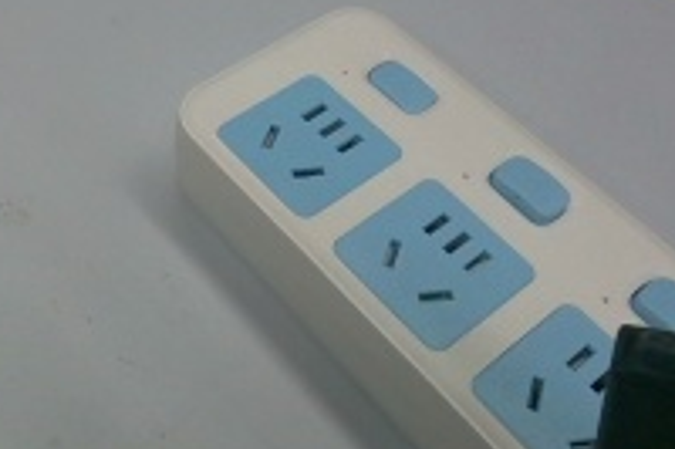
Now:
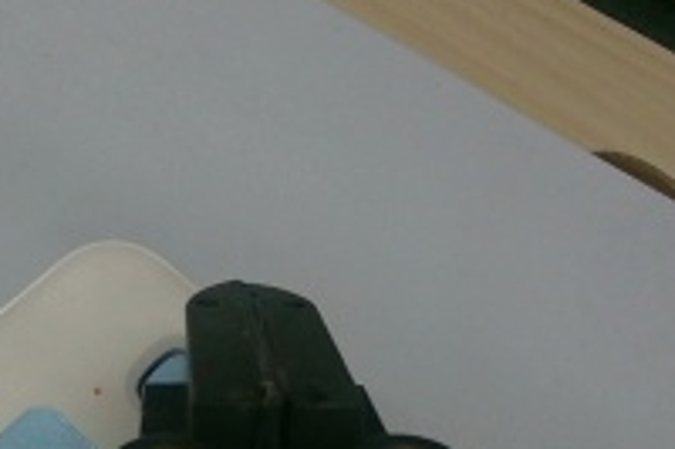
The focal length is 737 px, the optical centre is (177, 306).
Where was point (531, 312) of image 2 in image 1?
[643, 115]
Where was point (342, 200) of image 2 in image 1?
[506, 38]
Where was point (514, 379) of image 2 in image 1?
[621, 152]
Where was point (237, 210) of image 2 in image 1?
[430, 38]
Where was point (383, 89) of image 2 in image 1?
out of view
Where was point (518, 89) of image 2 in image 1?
out of view
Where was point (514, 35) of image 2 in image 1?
out of view
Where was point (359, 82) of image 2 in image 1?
out of view
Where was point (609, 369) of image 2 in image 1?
out of view
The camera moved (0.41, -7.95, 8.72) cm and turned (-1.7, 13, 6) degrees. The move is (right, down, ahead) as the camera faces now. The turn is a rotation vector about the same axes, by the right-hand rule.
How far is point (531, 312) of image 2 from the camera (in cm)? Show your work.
Same point in image 1: (643, 115)
Lens distortion: small
With the camera's turn undone = (643, 115) rotated by (1.7, -13, -6) degrees = (418, 77)
Shift in y = 77 − 312 = -235 px
Pixels from centre = 77 − 306 = -229 px
Depth = (focal length × move down − pixels from centre × move ahead) ÷ shift = (737 × (-7.95) − (-229) × 8.72) ÷ (-235) = (-5859.15 − (-1996.88)) ÷ (-235) = -3862.27 ÷ (-235) = 16.4 cm
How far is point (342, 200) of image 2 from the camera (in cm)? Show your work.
Same point in image 1: (506, 38)
Lens distortion: small
With the camera's turn undone = (506, 38) rotated by (1.7, -13, -6) degrees = (295, 9)
Shift in y = 9 − 200 = -191 px
Pixels from centre = 9 − 306 = -297 px
Depth = (focal length × move down − pixels from centre × move ahead) ÷ shift = (737 × (-7.95) − (-297) × 8.72) ÷ (-191) = (-5859.15 − (-2589.84)) ÷ (-191) = -3269.31 ÷ (-191) = 17.1 cm
